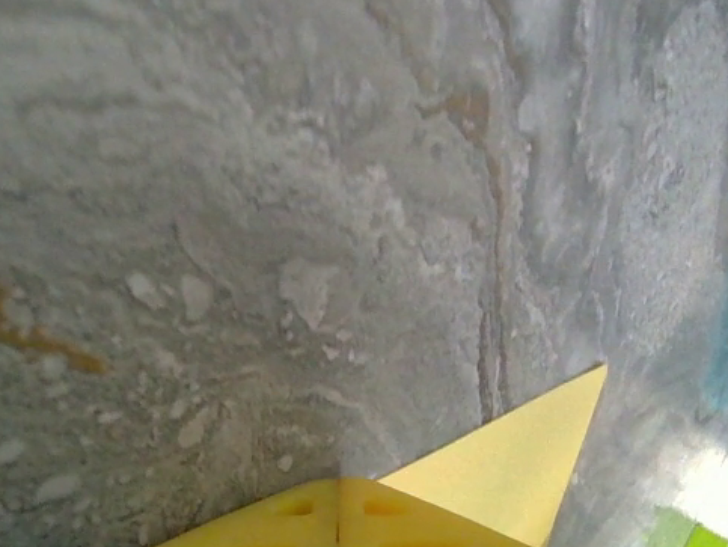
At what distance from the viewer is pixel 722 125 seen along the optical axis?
0.154 m

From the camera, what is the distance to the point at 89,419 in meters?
0.058

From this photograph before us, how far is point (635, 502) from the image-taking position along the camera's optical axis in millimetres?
240

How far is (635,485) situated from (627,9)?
0.188 m

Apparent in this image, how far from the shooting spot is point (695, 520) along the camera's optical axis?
368 millimetres

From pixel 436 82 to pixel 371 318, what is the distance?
33mm

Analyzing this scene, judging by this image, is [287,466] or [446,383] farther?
[446,383]

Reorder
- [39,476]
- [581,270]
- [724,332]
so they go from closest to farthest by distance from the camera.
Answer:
[39,476], [581,270], [724,332]

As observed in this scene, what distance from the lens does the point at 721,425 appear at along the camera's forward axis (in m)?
0.310

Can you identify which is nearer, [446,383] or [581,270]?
[446,383]

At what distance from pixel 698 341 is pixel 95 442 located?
0.213m

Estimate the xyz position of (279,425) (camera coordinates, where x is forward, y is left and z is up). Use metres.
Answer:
(0.078, 0.011, -0.020)

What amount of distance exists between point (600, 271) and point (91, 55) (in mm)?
116

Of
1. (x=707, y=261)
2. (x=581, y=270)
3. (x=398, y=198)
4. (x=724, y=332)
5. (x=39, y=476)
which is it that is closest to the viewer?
(x=39, y=476)

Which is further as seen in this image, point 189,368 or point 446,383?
point 446,383

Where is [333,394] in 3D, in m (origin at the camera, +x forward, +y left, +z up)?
(0.084, 0.004, -0.017)

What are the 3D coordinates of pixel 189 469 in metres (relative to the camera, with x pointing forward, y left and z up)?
(0.070, 0.021, -0.024)

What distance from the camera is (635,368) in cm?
17.7

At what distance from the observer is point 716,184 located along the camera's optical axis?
0.549 ft

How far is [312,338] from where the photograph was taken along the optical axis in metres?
0.077

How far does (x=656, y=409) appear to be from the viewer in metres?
0.210

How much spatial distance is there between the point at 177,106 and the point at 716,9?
122 millimetres

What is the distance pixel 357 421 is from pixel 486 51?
56mm
